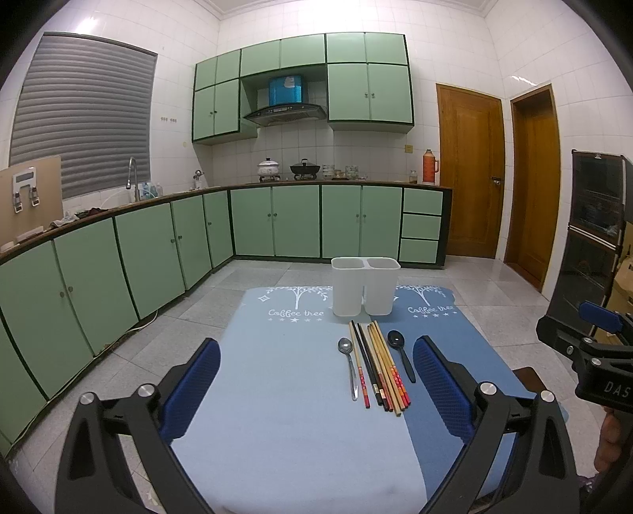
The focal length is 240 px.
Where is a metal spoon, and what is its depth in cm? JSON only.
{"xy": [346, 346], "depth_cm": 44.3}
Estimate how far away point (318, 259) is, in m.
2.33
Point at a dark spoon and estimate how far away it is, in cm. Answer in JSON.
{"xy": [394, 338], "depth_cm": 45.1}
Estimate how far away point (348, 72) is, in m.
1.68
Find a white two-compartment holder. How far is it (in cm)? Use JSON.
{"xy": [374, 275], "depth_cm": 51.3}
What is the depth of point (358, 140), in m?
2.32
